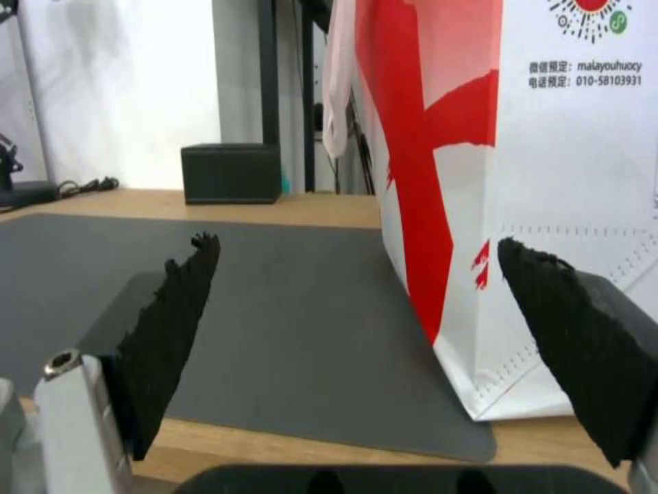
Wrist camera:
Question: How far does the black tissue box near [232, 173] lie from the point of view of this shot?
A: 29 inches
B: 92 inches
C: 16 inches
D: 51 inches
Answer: A

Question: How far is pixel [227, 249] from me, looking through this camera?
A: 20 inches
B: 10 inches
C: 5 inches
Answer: A

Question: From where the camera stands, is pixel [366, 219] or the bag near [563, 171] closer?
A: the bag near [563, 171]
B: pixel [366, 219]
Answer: A

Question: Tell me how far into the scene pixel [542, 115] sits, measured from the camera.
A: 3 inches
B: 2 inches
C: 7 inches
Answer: C

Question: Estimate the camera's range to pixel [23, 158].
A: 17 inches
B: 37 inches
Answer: B

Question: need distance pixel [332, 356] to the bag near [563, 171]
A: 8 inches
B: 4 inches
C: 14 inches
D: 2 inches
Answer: A

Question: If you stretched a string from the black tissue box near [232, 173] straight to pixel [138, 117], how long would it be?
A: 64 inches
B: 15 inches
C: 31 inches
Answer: B

